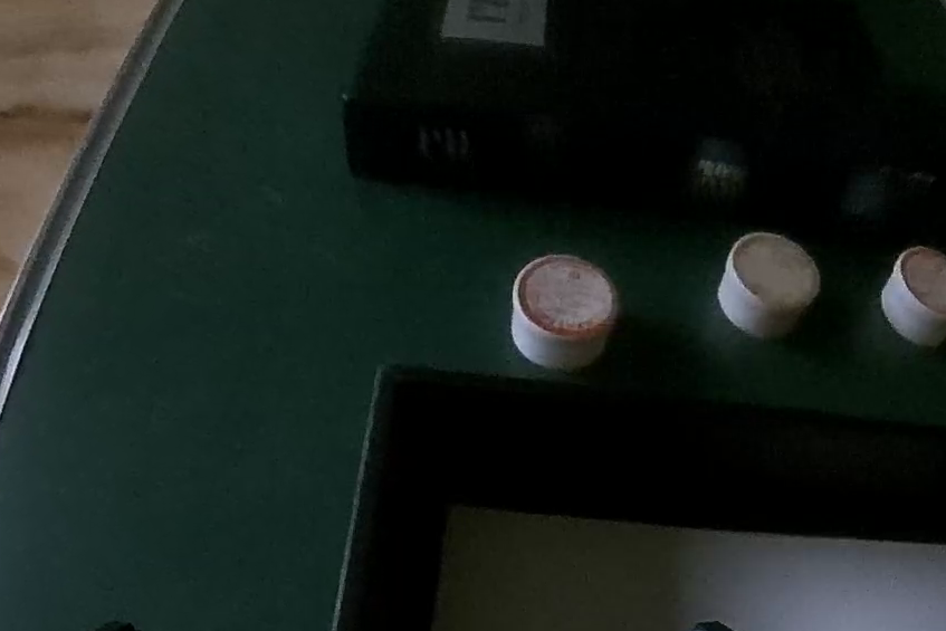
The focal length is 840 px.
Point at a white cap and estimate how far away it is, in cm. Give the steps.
Location: (562, 302)
Edge pixels: (512, 312), (617, 312)
Span in pixels = 617 − 512 = 105 px
Physical span ≈ 4.0 cm
Depth = focal length × physical span ÷ span in pixels = 840 × 4.0 ÷ 105 = 32.0 cm
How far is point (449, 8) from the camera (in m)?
0.368
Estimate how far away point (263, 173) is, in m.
0.379
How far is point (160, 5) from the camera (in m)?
0.467
